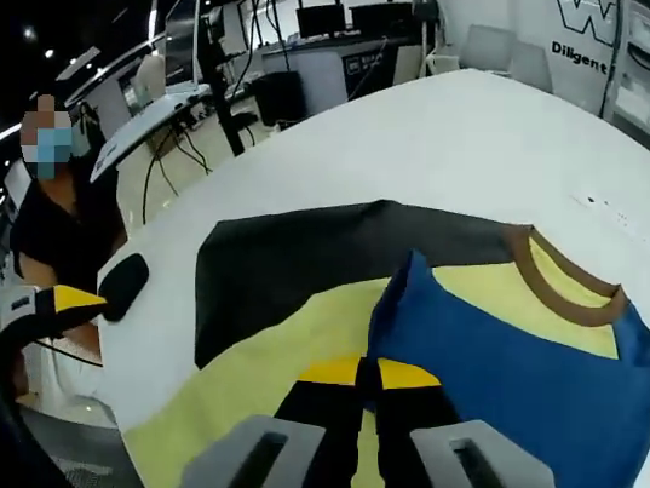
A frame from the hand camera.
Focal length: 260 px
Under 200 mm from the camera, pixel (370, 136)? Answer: No
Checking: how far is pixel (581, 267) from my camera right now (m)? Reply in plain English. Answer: Looking through the camera, pixel (581, 267) is about 0.149 m away.
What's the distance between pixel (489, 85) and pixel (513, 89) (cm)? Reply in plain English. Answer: Pixel (513, 89) lies at a distance from pixel (489, 85) of about 8.4 cm.
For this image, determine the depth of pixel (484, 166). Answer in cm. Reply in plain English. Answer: Pixel (484, 166) appears at a camera distance of 26.7 cm.
